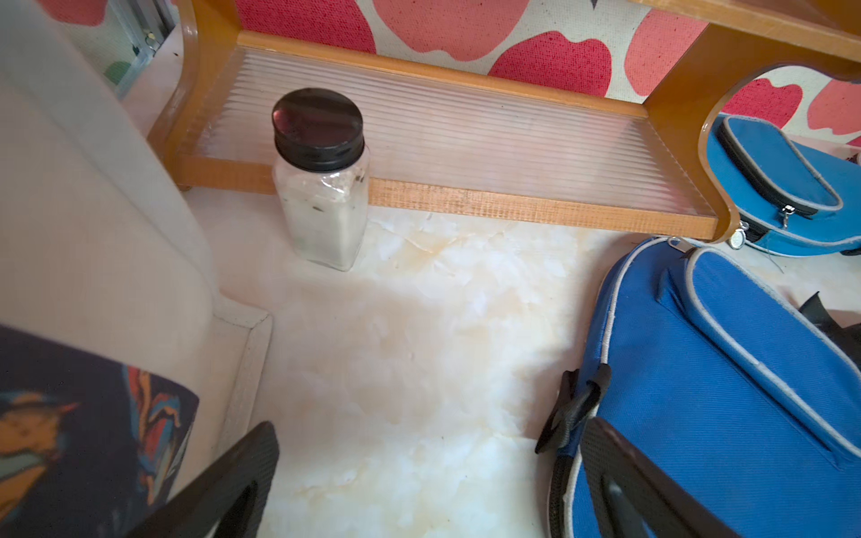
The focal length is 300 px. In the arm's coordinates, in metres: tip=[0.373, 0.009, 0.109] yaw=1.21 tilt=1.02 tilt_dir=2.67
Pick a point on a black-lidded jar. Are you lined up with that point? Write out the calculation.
Black-lidded jar: pixel (321, 177)
Going straight down, the gripper lands at: (395, 444)
Error right in the image ≈ -0.051 m
Error up in the image ≈ 0.103 m
Image right, in the arm's axes = (cos(yaw), sin(yaw)) = (cos(1.21), sin(1.21)) = (0.353, 0.936)
Image up, in the arm's axes = (-sin(yaw), cos(yaw)) = (-0.936, 0.353)
Move = error right × image right + error up × image up = -0.051 × (0.353, 0.936) + 0.103 × (-0.936, 0.353) = (-0.114, -0.011) m
Goal = tip + move = (0.373, 0.009) + (-0.114, -0.011) = (0.259, -0.002) m
Distance to move = √((-0.114)² + (-0.011)²) = 0.115 m
Lined up (within 0.02 m)? 0.115 ≥ 0.02, so no
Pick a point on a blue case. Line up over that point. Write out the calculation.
Blue case: pixel (722, 396)
Going straight down, the gripper lands at: (395, 444)
Error right in the image ≈ 0.198 m
Error up in the image ≈ 0.025 m
Image right, in the arm's axes = (cos(yaw), sin(yaw)) = (cos(1.21), sin(1.21)) = (0.353, 0.936)
Image up, in the arm's axes = (-sin(yaw), cos(yaw)) = (-0.936, 0.353)
Move = error right × image right + error up × image up = 0.198 × (0.353, 0.936) + 0.025 × (-0.936, 0.353) = (0.046, 0.194) m
Goal = tip + move = (0.373, 0.009) + (0.046, 0.194) = (0.419, 0.203) m
Distance to move = √(0.046² + 0.194²) = 0.199 m
Already lined up (within 0.02 m)? 0.199 ≥ 0.02, so no
